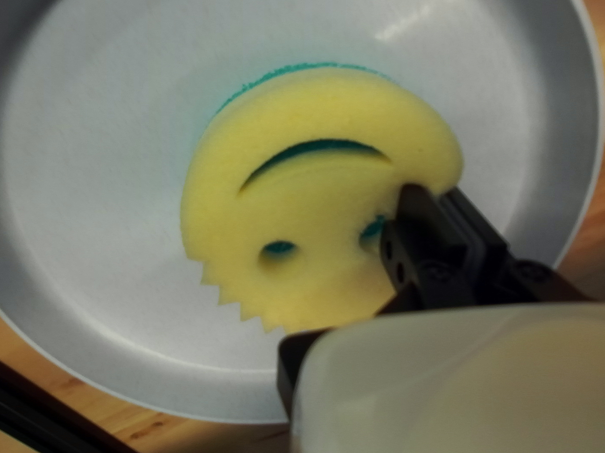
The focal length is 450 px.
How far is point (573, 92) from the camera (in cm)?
15.9
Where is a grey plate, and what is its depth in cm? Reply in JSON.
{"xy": [87, 84], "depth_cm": 16.6}
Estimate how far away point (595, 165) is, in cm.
16.6
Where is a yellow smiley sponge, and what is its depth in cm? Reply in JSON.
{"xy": [314, 145], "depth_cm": 14.7}
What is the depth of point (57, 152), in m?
0.18
